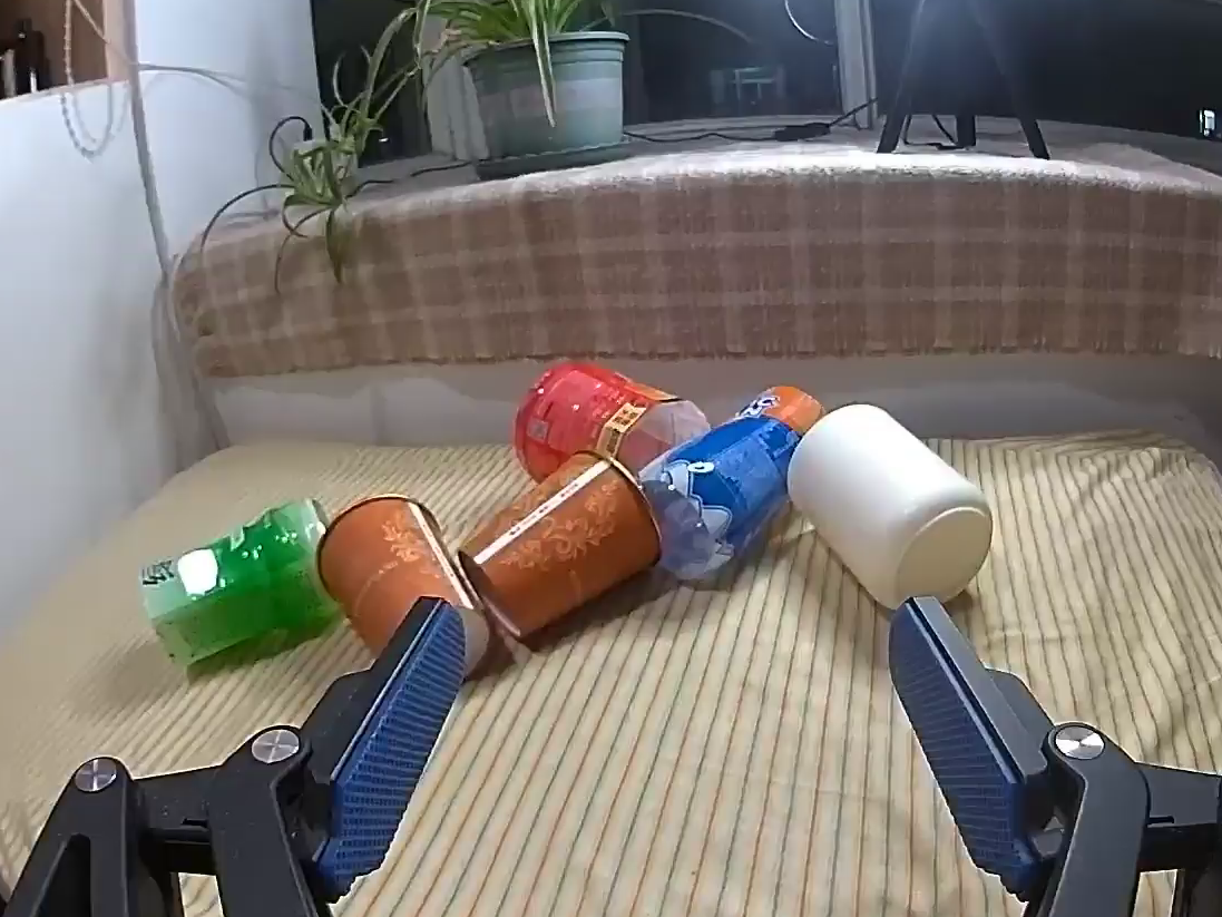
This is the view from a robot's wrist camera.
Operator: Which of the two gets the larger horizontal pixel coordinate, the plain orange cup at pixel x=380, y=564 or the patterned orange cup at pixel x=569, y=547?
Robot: the patterned orange cup
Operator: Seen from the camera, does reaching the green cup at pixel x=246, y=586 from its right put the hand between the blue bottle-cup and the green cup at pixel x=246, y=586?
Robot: yes
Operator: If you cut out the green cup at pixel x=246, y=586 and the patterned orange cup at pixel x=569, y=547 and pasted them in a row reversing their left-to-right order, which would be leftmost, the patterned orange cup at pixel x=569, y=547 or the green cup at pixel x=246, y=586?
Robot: the patterned orange cup
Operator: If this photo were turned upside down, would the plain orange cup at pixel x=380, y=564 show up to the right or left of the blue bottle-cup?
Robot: right
